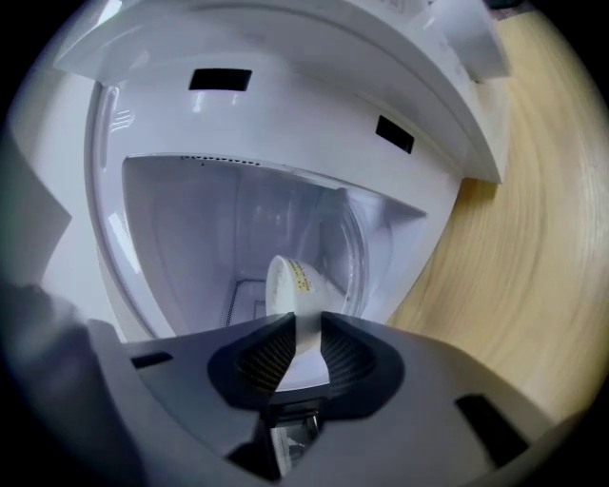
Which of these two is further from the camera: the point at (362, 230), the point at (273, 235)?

The point at (273, 235)

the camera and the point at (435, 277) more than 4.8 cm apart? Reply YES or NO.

YES

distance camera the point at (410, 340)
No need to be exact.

Roughly 6 cm

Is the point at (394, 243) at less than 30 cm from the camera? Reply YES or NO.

YES

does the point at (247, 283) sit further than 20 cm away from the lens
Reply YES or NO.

YES

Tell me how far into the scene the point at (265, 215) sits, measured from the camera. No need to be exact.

Roughly 35 cm

